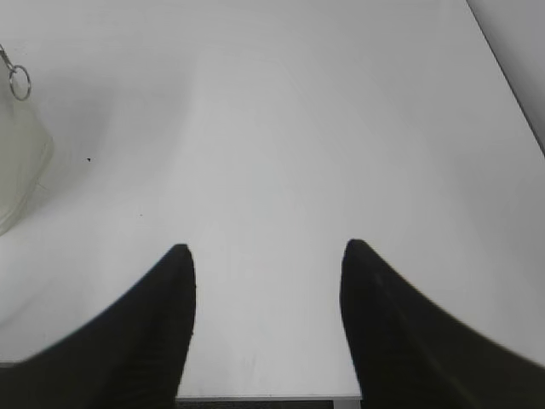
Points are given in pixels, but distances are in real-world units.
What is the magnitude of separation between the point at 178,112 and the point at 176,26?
0.522 ft

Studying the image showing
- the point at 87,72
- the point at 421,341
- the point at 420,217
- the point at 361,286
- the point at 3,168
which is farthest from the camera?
the point at 87,72

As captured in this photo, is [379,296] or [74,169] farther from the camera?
[74,169]

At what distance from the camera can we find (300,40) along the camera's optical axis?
1.796 ft

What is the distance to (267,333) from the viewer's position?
1.109 feet

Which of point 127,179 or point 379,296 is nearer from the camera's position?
point 379,296

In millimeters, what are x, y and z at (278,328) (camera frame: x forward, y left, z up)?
(340, -3, -113)

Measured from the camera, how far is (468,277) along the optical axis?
0.366m

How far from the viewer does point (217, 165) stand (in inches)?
17.03

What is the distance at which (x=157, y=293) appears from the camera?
0.089 meters

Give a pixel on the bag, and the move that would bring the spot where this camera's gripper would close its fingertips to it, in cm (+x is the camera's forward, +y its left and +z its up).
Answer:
(21, 162), offset (23.9, 21.5, 4.8)

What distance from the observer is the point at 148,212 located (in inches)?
15.76

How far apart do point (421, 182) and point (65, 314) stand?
346 millimetres

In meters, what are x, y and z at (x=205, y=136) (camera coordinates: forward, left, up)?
(0.454, 0.075, 0.057)

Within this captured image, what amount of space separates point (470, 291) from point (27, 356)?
363 millimetres

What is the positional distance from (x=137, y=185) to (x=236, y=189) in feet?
0.324

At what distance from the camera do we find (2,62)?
33.1 cm

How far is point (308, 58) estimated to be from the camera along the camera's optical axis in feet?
1.732
